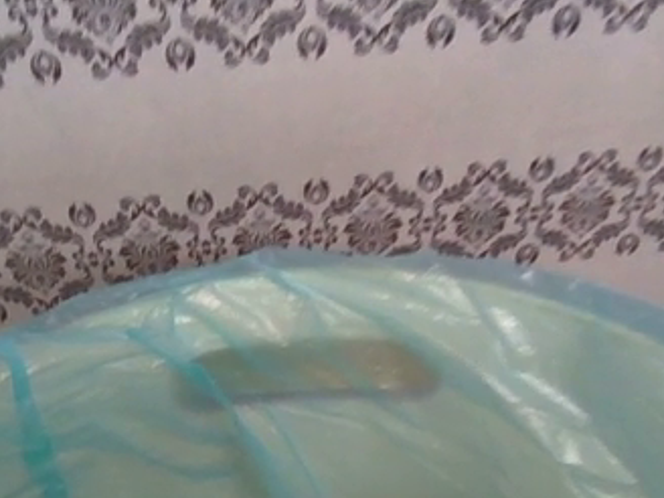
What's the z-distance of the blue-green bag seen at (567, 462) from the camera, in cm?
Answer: Looks like 23.8 centimetres.
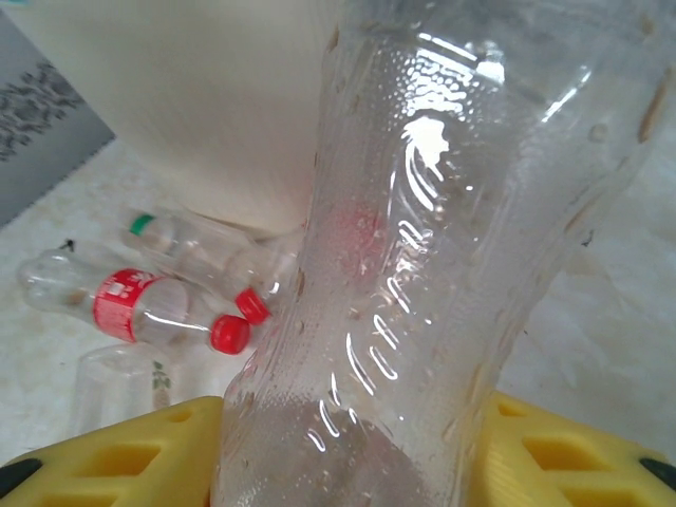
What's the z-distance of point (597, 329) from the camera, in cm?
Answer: Looks like 30.3 centimetres.
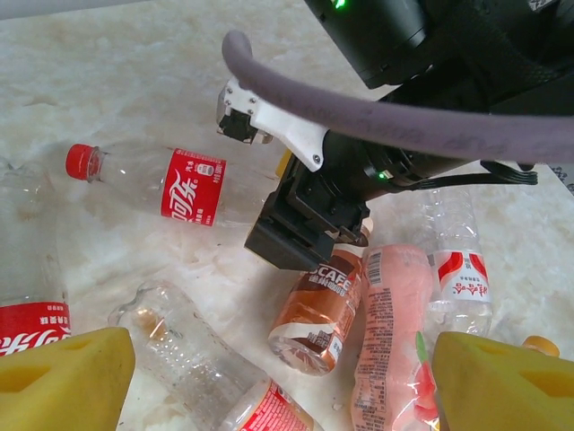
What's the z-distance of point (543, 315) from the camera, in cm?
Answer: Looks like 41.6 centimetres.
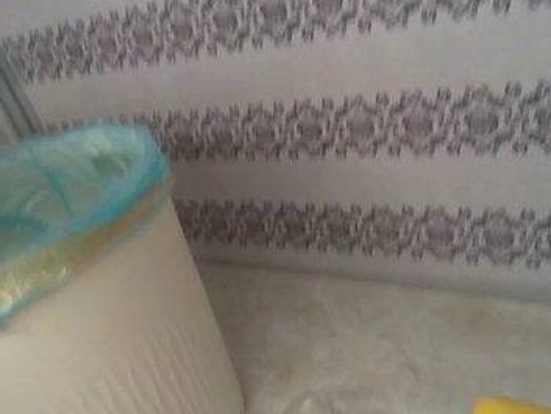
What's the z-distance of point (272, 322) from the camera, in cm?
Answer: Looks like 73.8 centimetres.
